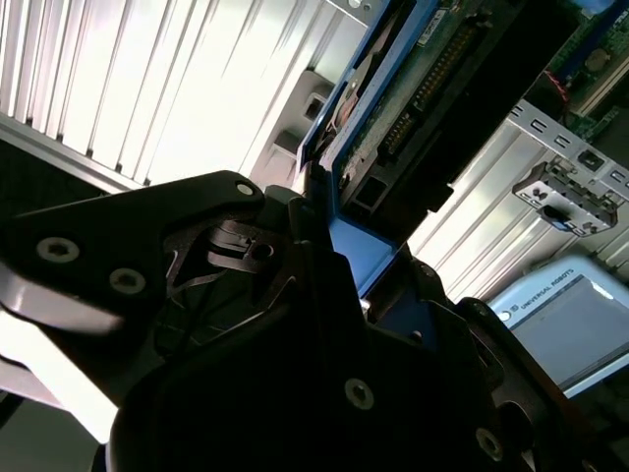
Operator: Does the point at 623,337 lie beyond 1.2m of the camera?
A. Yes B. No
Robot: B
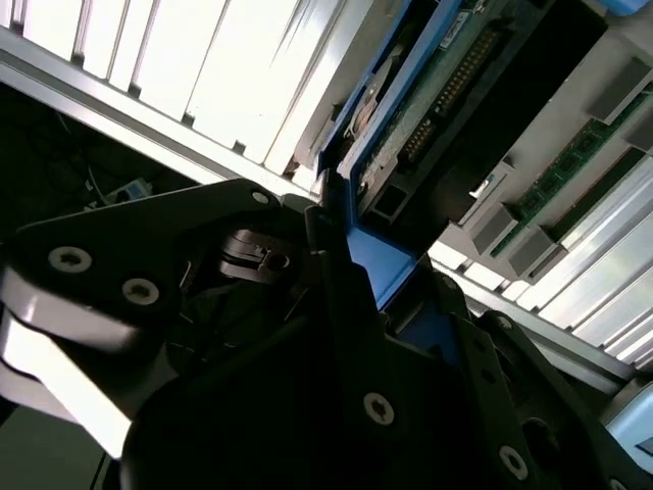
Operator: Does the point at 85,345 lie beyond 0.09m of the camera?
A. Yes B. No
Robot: B
